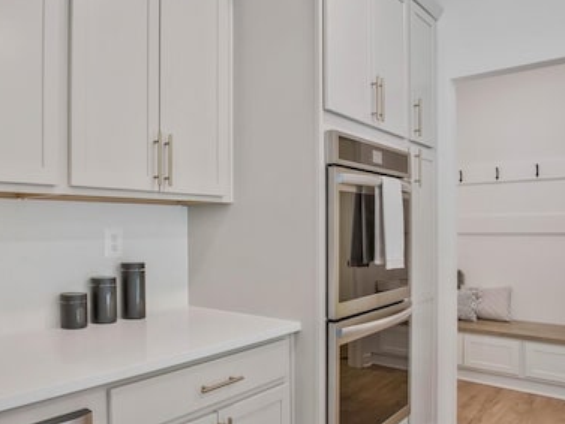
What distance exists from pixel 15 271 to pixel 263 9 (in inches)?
57.3

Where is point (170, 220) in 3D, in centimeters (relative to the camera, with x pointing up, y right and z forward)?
(-4, -54, 217)

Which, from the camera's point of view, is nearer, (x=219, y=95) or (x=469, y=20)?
(x=219, y=95)

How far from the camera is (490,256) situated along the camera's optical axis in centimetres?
462

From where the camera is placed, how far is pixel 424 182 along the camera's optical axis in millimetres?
2808

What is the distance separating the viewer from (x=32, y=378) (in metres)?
1.09

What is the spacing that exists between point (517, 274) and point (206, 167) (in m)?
3.54

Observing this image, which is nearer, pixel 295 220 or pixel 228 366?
pixel 228 366

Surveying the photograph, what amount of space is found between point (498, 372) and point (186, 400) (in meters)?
3.34

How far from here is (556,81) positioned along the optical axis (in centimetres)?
438

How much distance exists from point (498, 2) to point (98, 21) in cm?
226

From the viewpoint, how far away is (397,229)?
90.9 inches

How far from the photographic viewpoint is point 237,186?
2077mm

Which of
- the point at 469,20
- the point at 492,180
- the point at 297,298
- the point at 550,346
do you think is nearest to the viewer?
the point at 297,298

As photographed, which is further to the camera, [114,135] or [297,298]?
[297,298]

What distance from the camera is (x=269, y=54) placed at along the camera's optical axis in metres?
2.01

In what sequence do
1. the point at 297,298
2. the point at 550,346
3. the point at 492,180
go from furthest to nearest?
the point at 492,180
the point at 550,346
the point at 297,298

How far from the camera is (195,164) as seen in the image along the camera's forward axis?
1.90 meters

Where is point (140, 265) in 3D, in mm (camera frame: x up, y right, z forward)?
(-225, -597, 1893)

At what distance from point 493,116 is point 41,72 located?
4207 millimetres

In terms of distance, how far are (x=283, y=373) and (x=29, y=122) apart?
1287mm

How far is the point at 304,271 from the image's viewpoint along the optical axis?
1.88 meters

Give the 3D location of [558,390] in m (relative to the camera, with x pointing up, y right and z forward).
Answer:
(-1.33, 2.00, 3.83)
